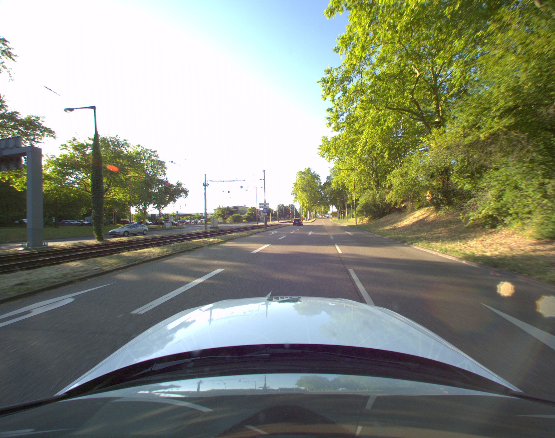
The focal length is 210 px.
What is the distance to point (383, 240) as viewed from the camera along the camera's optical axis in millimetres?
13406

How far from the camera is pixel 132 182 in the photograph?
134ft

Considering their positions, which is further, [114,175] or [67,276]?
[114,175]

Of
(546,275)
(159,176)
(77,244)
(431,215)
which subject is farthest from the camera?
(159,176)

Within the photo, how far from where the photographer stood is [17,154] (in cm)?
1230

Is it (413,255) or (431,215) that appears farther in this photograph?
(431,215)

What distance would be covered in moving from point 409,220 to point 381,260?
16391 millimetres

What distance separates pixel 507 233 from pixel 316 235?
11.5m

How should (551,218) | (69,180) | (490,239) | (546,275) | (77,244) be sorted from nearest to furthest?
(546,275), (551,218), (490,239), (77,244), (69,180)

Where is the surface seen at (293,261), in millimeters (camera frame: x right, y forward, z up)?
(430, 7258, -1501)

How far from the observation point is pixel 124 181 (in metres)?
34.9

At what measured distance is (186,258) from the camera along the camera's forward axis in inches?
322

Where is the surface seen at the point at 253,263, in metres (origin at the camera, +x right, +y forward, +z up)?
(-0.95, 7.03, -1.52)

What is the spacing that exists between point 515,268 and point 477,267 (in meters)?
0.85

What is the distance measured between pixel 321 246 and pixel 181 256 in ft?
22.3

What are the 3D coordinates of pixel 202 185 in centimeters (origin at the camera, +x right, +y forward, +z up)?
(-1133, 2981, 461)

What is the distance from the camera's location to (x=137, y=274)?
5.82 metres

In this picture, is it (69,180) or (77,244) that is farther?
(69,180)

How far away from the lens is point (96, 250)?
10270 millimetres

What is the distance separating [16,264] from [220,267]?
782 centimetres

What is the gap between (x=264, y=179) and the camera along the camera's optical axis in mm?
28677

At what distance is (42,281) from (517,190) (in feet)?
53.3

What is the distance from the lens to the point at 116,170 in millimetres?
32357
